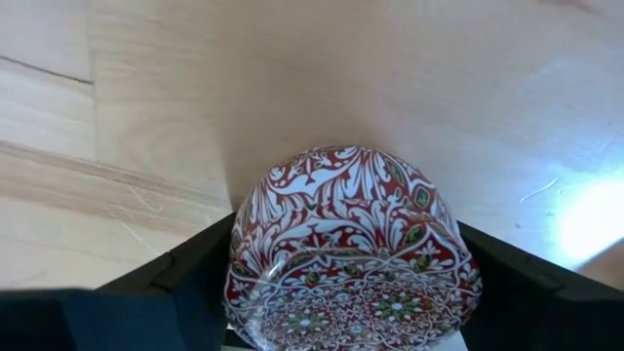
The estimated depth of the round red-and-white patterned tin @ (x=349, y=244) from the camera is 6.6 centimetres.
